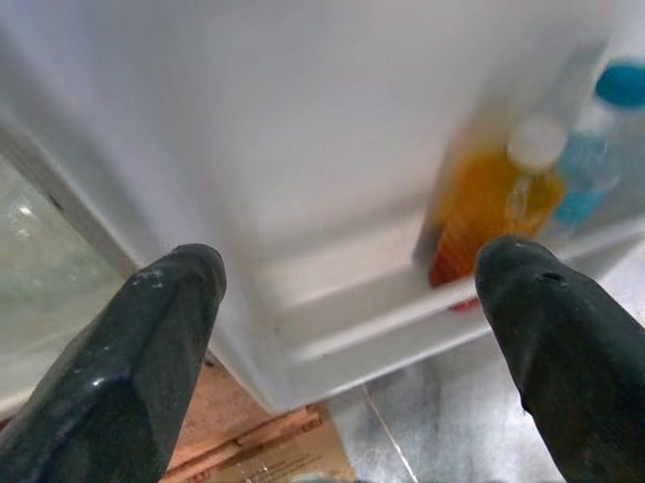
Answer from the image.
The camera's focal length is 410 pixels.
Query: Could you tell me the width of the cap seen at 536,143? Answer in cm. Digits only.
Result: 3.2
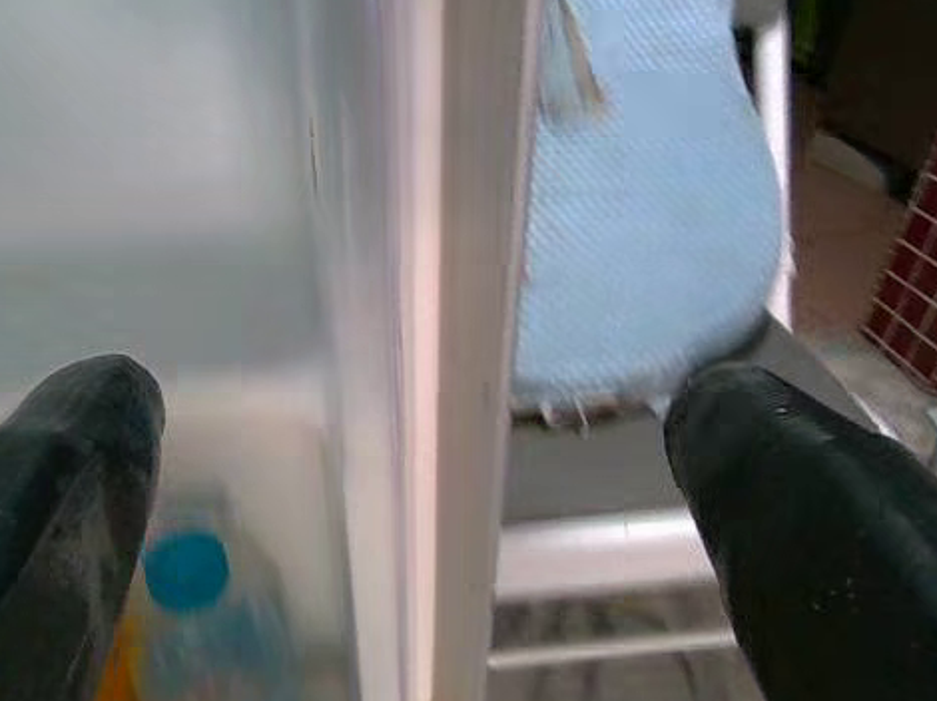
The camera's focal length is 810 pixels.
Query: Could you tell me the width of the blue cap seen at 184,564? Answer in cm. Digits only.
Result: 3.0
